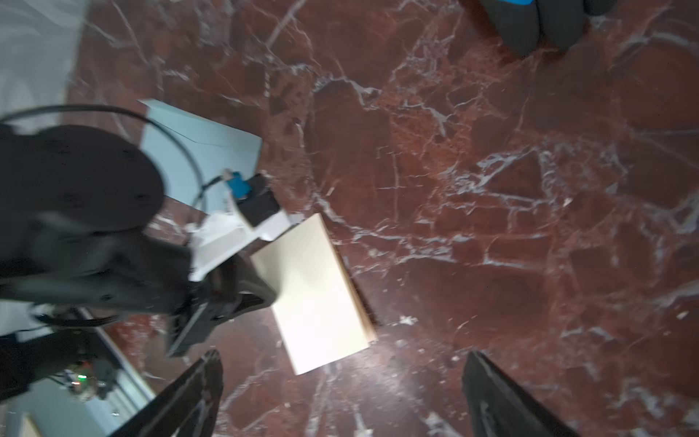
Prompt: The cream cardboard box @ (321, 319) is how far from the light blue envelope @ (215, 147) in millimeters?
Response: 252 millimeters

